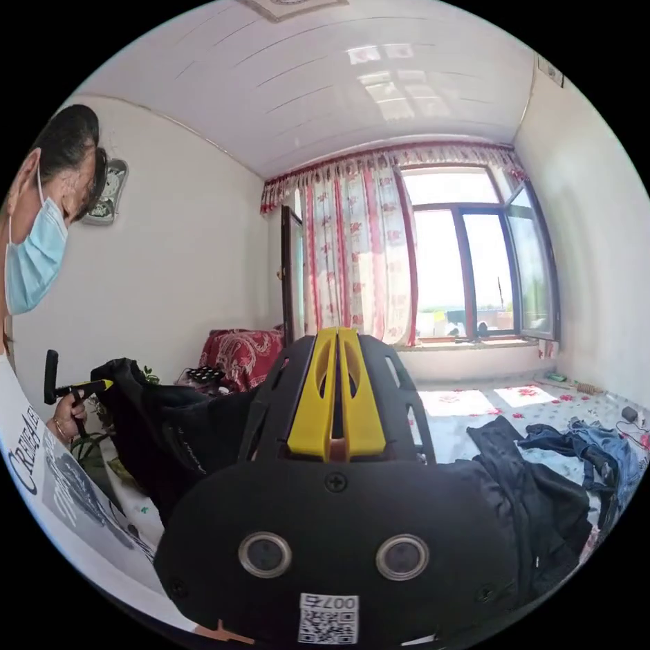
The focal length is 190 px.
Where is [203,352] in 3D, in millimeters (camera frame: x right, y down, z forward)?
(-1105, 239, 1553)

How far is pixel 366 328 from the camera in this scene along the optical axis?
203.5 centimetres

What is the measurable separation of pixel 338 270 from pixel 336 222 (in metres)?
0.553

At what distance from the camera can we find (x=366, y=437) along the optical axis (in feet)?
0.193

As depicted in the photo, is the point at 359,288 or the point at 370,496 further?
the point at 359,288

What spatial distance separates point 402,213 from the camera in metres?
1.779

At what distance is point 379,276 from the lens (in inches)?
76.65

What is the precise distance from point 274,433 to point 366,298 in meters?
2.029

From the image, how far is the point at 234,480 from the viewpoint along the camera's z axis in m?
0.042

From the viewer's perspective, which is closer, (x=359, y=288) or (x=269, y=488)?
(x=269, y=488)

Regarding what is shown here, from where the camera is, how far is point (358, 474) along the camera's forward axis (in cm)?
4.4

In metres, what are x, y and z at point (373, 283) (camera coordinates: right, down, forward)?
(0.504, -0.434, 1.974)

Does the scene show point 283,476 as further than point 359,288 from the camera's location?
No

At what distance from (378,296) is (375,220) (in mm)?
819

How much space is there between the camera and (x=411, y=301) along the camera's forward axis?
188.9 cm

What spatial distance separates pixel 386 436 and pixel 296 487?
3.4 cm

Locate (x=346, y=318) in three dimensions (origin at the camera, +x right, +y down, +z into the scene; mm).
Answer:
(228, -72, 2084)

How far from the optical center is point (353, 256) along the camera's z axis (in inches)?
78.49

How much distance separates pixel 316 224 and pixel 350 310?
1.071 metres

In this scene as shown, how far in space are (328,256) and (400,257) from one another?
30.49 inches

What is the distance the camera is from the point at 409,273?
6.084 ft
